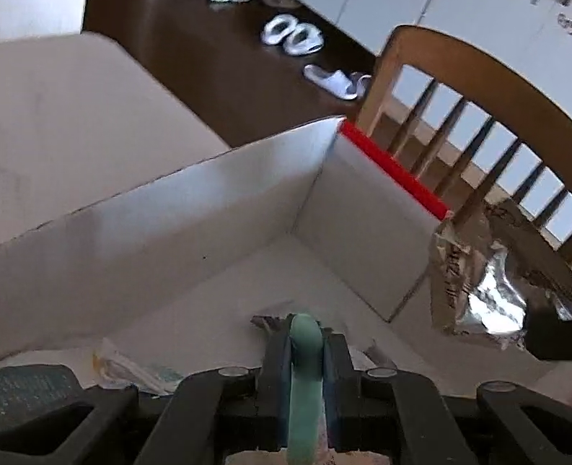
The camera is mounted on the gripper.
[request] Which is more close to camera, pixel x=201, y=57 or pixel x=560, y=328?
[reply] Pixel x=560, y=328.
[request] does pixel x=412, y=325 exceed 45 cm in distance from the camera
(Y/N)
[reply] N.
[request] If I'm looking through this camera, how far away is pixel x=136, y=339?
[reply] 29.4 cm.
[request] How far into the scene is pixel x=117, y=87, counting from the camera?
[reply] 45.4 cm.
